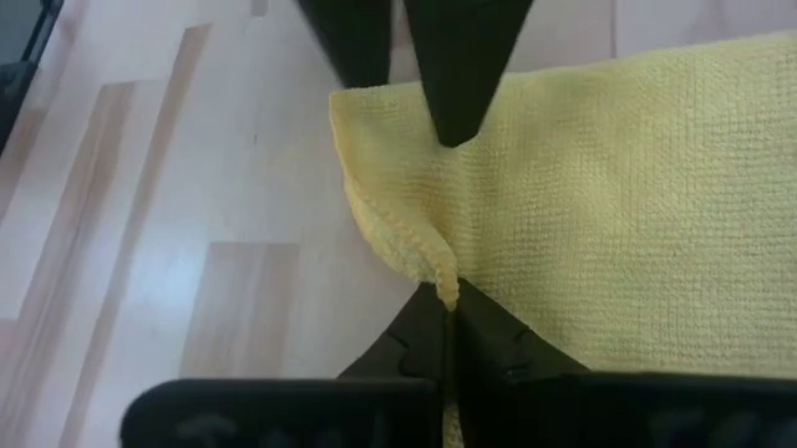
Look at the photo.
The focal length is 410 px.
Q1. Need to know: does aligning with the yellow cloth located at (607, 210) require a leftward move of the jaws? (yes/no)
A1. no

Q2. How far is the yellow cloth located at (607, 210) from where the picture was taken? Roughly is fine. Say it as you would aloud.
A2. one hundred one millimetres

